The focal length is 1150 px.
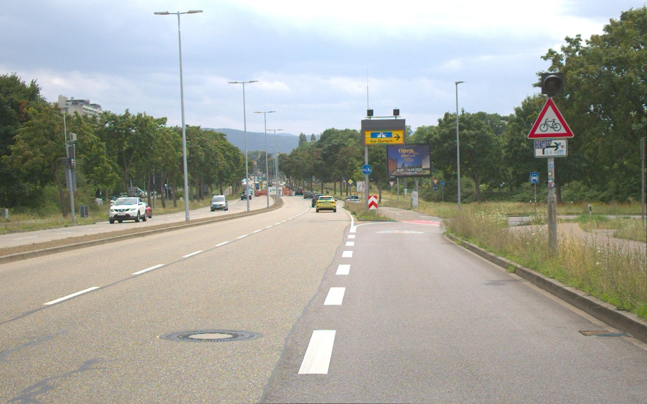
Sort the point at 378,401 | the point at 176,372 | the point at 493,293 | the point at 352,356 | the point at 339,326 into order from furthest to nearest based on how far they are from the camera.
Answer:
the point at 493,293 → the point at 339,326 → the point at 352,356 → the point at 176,372 → the point at 378,401

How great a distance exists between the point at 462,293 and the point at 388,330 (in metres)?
5.29

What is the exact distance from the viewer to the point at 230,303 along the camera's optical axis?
15.9 m

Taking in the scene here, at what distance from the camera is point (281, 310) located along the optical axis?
590 inches

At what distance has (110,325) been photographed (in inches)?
516

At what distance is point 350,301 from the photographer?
16.2 metres

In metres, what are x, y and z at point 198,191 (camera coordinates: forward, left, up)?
(56.29, 5.99, 0.33)

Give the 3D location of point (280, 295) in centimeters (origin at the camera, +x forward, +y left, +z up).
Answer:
(1712, 61, -144)

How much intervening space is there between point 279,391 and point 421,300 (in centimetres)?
790

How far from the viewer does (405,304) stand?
15835 mm

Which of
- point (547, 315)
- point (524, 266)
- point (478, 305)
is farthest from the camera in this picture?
point (524, 266)

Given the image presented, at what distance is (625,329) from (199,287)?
25.4 feet

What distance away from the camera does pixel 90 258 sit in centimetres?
2685

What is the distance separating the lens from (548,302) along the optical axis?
16.3m

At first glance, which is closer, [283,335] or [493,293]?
[283,335]

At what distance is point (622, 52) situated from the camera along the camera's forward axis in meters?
66.3

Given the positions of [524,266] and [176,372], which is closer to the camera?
[176,372]

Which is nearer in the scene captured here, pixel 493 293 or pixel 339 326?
pixel 339 326

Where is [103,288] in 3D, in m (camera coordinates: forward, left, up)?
(18.55, 3.50, -1.44)

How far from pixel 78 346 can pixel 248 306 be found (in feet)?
14.0

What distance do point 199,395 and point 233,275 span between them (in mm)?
12533

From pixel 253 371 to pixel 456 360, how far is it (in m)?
1.92

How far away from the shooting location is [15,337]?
12070mm
